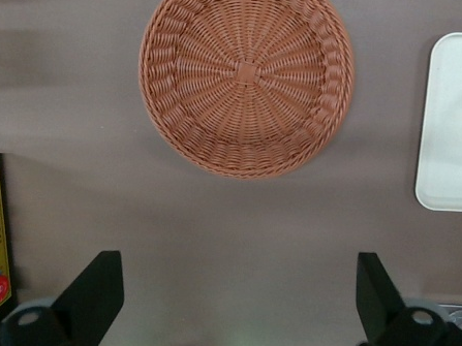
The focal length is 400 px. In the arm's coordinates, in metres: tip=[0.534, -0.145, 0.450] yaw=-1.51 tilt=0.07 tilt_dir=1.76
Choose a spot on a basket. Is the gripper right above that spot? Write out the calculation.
Basket: at (246, 69)
Where the gripper would land: (283, 114)
Gap right in the picture ≈ -0.053 m
Gap up in the picture ≈ 0.065 m
Picture right, in the arm's axes = (cos(yaw), sin(yaw)) = (cos(-1.51), sin(-1.51)) = (0.061, -0.998)
Picture up, in the arm's axes = (-sin(yaw), cos(yaw)) = (0.998, 0.061)
Move = gap right · picture right + gap up · picture up = -0.053 · (0.061, -0.998) + 0.065 · (0.998, 0.061) = (0.062, 0.057) m
Goal = tip + move = (0.534, -0.145) + (0.062, 0.057) = (0.596, -0.088) m
Length of the move = √(0.062² + 0.057²) = 0.084 m
Lined up (within 0.02 m)? 0.084 ≥ 0.02, so no
